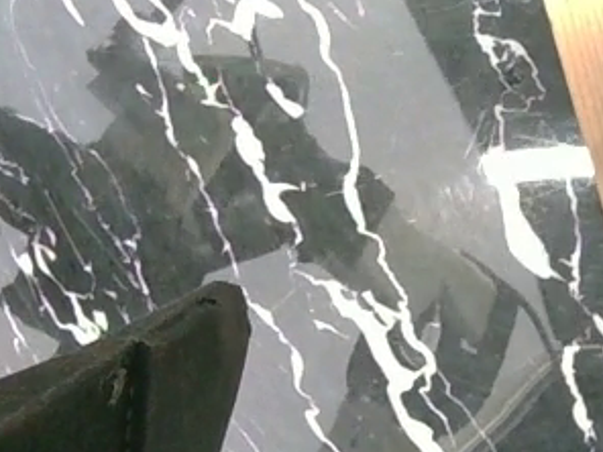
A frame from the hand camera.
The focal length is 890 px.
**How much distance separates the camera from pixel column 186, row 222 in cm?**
Roughly 25.6 cm from the viewpoint.

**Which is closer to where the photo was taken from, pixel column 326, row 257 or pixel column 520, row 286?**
Pixel column 520, row 286 is closest.

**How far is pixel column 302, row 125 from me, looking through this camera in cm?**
About 21.0 cm.

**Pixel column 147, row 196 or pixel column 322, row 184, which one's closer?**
Pixel column 322, row 184 is nearer the lens.

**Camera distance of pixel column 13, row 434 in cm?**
It's 9.2 cm away.

